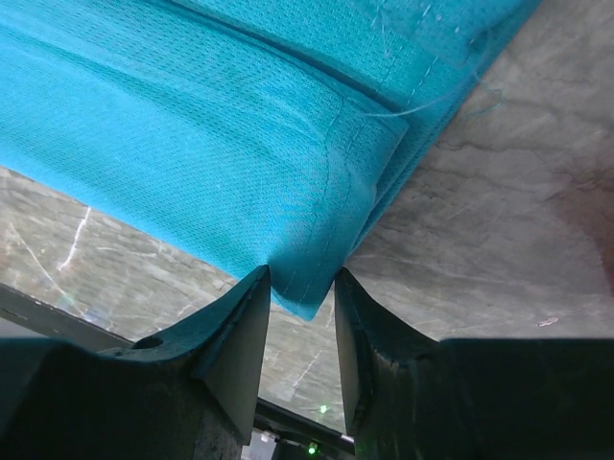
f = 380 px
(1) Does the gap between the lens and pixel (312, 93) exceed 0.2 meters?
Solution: No.
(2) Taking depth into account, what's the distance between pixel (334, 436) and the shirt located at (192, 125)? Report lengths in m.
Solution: Around 0.358 meters.
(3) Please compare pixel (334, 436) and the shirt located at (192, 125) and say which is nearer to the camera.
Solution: The shirt located at (192, 125).
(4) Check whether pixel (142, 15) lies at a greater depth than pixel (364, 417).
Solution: Yes.
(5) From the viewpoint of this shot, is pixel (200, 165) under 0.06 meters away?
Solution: No.
